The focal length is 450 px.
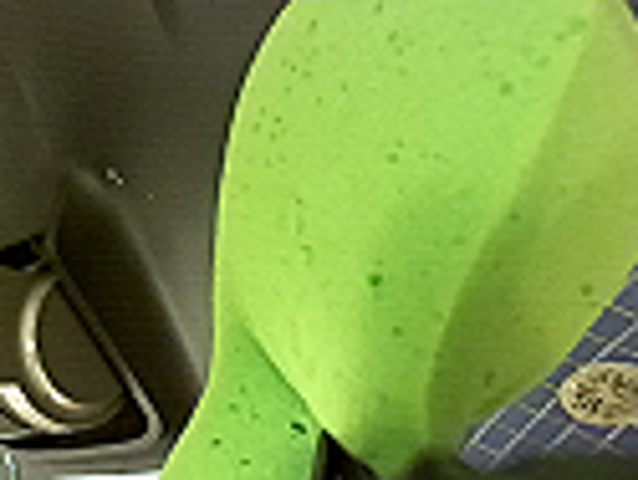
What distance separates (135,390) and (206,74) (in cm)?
24.1

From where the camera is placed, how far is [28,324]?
0.28m

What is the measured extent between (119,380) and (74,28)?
24.6 centimetres

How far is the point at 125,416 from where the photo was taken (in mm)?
350

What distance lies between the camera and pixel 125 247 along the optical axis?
0.32m

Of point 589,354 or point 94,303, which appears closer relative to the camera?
point 94,303

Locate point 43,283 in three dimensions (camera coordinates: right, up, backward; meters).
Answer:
(-0.191, -0.030, -0.296)

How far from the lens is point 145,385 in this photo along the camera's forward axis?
34.2 centimetres

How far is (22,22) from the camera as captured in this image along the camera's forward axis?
10.80 inches

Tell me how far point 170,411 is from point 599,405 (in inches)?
25.55

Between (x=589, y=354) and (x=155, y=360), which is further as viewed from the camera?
(x=589, y=354)

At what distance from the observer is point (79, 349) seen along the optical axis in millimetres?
305

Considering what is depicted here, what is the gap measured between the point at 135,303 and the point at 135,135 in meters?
0.12

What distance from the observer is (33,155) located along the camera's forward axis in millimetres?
346

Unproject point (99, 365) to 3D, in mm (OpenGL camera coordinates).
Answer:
(-161, -92, -316)

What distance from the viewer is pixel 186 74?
26.6cm

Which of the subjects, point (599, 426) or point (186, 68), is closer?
point (186, 68)

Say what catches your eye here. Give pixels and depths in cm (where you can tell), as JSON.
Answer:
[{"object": "round drain", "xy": [609, 395], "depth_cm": 68.5}, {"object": "bright green sponge", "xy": [421, 232]}]
